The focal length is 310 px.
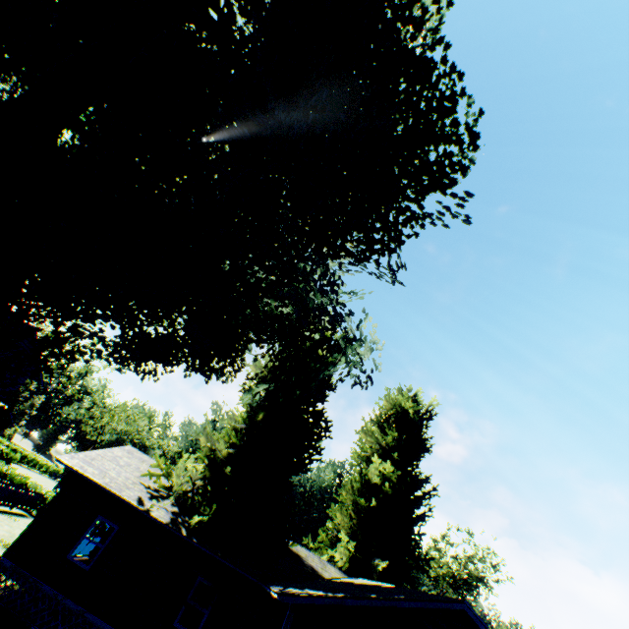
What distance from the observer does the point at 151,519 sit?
13.5 meters

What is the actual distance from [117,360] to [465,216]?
1542 cm

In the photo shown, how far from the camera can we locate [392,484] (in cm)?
2636

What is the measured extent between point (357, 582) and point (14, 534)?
71.6 feet

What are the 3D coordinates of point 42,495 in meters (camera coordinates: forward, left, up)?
(28.59, 24.71, -16.49)

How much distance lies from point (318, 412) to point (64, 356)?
54.0ft

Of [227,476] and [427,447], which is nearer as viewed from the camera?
[227,476]

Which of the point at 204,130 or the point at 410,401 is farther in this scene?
the point at 410,401

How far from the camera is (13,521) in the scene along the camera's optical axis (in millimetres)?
22625

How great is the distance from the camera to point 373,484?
2697 centimetres

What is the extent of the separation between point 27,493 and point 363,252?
3459 cm

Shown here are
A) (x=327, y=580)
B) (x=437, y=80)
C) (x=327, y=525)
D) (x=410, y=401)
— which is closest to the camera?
(x=437, y=80)

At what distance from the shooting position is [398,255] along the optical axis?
1298 centimetres

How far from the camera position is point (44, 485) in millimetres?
53500

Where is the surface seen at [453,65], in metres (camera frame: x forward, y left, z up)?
(11.29, -4.99, 8.94)

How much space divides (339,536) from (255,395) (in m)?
13.8

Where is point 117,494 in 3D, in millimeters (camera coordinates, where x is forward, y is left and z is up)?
(13008, 8150, -7459)

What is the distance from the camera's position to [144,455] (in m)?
19.3

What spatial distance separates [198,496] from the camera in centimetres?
1427

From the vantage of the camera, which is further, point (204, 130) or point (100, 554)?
point (204, 130)

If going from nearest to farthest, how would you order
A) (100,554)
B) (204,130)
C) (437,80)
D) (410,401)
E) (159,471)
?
1. (437,80)
2. (100,554)
3. (159,471)
4. (204,130)
5. (410,401)

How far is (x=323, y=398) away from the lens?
21.0 m

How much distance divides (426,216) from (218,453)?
50.6ft
